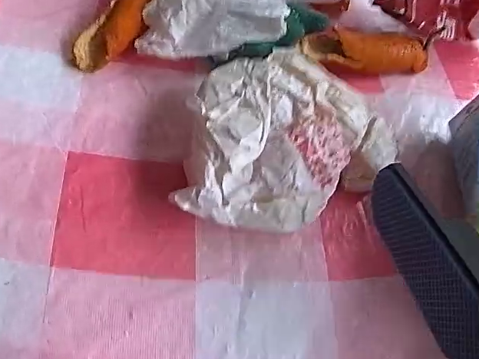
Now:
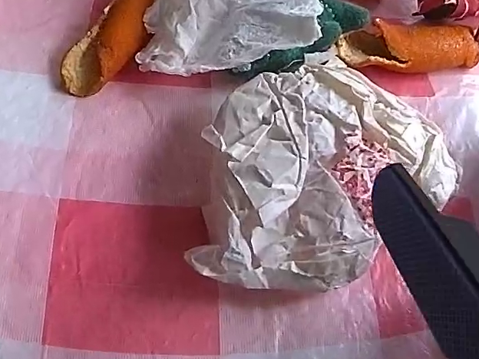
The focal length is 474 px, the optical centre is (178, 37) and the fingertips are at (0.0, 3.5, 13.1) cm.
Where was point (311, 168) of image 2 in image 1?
[272, 132]
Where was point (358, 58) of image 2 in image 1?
[318, 56]
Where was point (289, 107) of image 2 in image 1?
[257, 85]
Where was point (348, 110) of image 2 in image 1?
[304, 91]
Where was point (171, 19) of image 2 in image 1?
[166, 13]
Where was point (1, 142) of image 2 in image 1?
[20, 104]
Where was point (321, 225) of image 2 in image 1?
[278, 177]
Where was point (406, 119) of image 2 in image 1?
[352, 102]
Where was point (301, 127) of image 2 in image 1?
[265, 100]
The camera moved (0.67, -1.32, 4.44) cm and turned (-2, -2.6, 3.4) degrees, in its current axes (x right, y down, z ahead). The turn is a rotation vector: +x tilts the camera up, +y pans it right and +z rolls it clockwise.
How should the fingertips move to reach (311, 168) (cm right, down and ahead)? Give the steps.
Match in image 1: (272, 132)
Lens distortion: too large to triangulate
Depth by eye ≈ 14.8 cm
Right of the camera ≈ 4.4 cm
Down from the camera ≈ 4.4 cm
Offset = (right, down, depth) - fingertips = (4.4, 4.4, 14.8) - (0.0, 3.5, 13.1) = (4.4, 0.9, 1.7) cm
Between the fingers? maybe
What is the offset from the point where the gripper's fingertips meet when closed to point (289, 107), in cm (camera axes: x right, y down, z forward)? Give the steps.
Match in image 1: (257, 85)
Lens distortion: small
Without the rotation = (257, 85) rotated by (2, 2.6, -3.4) degrees = (281, 63)
Shift in y = 63 - 107 = -44 px
Pixels from centre = 63 - 37 = 26 px
Depth = (focal length · move down - pixels from centre · move ahead) / shift = (474 · (-1.32) - 26 · 4.44) / (-44) = (-625.68 - 115.44) / (-44) = -741.12 / (-44) = 16.8 cm
Right of the camera ≈ 4.1 cm
Down from the camera ≈ 2.6 cm
Offset = (right, down, depth) - fingertips = (4.1, 2.6, 16.8) - (0.0, 3.5, 13.1) = (4.1, -0.9, 3.7) cm
Between the fingers? no
